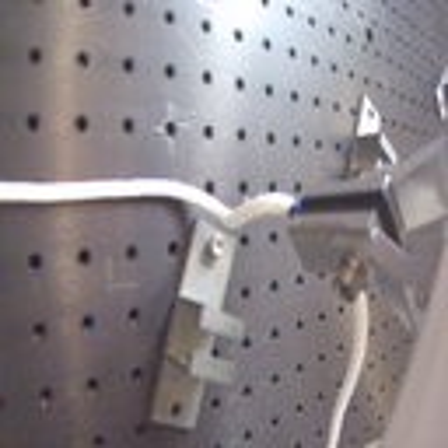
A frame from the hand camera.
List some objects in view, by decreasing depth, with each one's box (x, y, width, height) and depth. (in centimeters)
- silver metal bracket: [346, 94, 53, 84], 28.0 cm
- silver metal bracket: [150, 220, 95, 210], 17.6 cm

